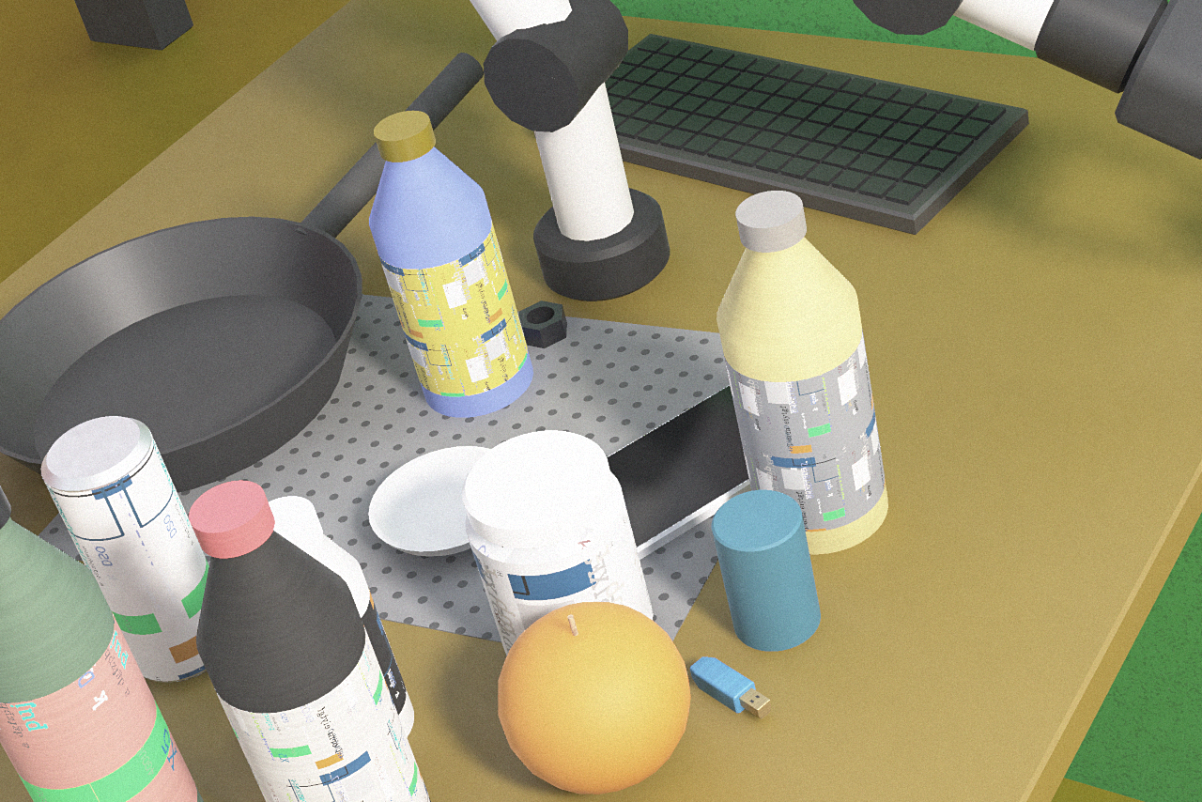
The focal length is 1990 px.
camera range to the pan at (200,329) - 123 cm
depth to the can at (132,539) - 93 cm
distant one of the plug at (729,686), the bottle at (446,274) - The bottle
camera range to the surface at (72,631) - 80 cm
